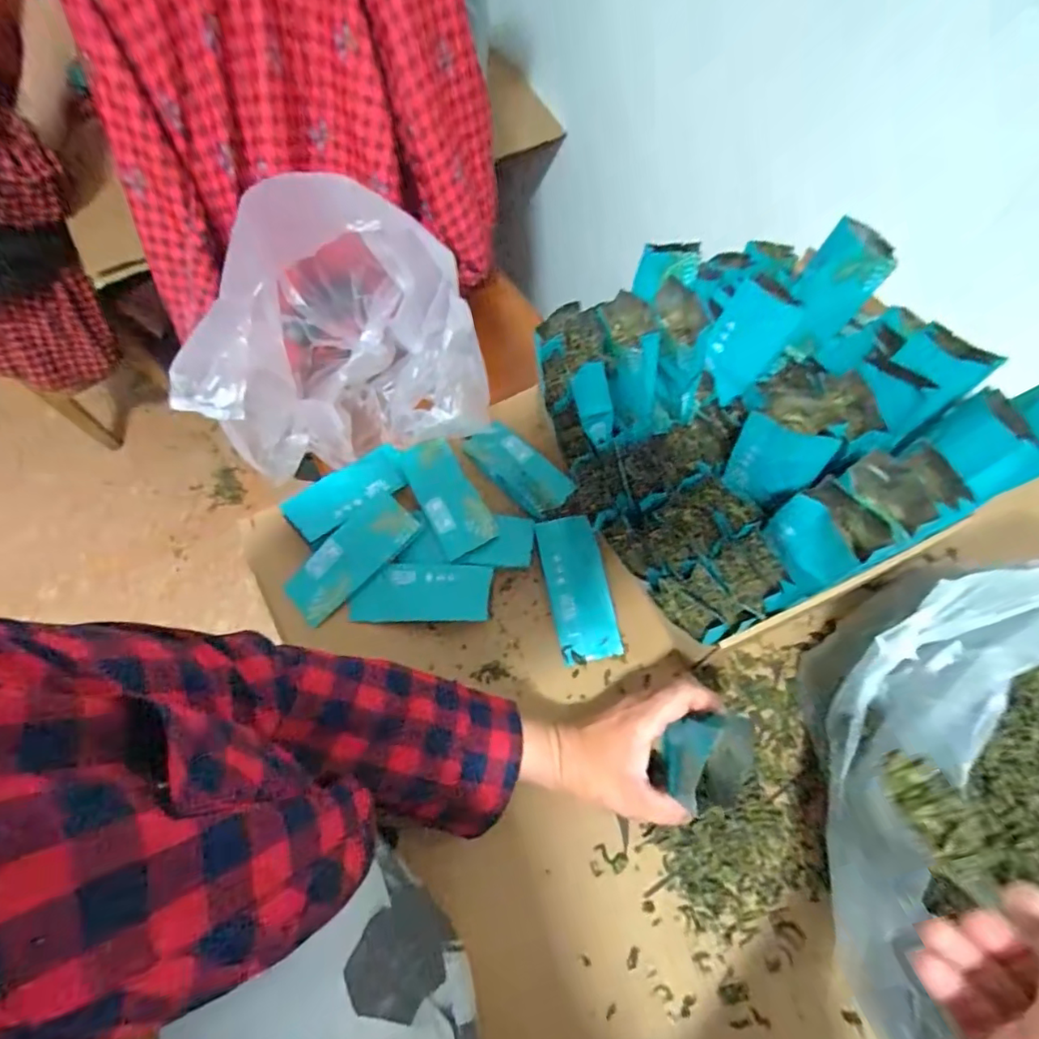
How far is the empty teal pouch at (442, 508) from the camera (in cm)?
54.3
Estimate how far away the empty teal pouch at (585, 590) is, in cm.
51.3
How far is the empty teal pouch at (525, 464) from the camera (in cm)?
57.0
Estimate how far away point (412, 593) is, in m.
0.51
